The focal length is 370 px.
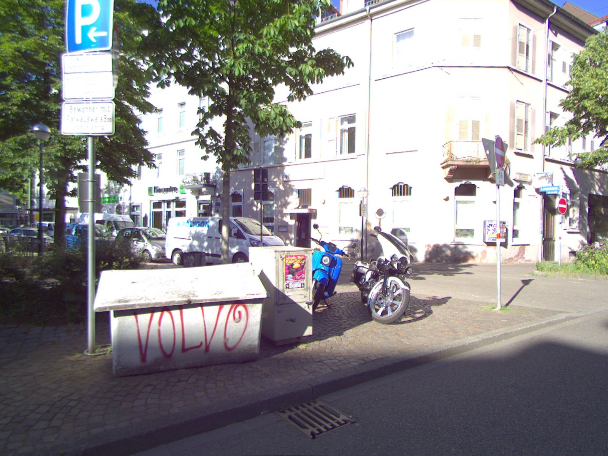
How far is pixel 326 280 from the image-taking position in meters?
6.29

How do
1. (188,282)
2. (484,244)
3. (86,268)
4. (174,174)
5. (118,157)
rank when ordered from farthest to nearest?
(174,174)
(484,244)
(118,157)
(86,268)
(188,282)

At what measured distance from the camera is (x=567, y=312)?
7.09 metres

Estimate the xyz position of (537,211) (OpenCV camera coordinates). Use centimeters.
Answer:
(1281, -86, 2103)

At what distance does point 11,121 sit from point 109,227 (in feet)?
45.7

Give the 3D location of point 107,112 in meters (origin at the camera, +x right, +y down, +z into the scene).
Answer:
(-1.94, -1.09, 3.62)

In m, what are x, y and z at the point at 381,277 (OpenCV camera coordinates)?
(1.28, 0.79, 6.28)

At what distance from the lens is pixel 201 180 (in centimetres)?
2897

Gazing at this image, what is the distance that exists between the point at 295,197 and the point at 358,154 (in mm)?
4413

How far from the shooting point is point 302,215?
2461 cm

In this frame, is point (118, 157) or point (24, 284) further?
point (118, 157)

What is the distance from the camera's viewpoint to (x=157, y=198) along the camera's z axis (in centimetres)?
3179

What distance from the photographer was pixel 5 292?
17.9ft

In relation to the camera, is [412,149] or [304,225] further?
[304,225]

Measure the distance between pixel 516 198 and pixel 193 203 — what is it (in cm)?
2177

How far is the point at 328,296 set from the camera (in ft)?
24.4

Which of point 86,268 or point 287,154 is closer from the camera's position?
point 86,268

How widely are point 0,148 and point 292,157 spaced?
1498 centimetres

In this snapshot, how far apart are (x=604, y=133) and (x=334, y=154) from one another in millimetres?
12215

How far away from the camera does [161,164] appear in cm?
3125

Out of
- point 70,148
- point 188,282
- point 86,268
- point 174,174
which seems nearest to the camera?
point 188,282

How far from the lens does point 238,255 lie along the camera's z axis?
13.2 meters

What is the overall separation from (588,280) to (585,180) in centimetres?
1549
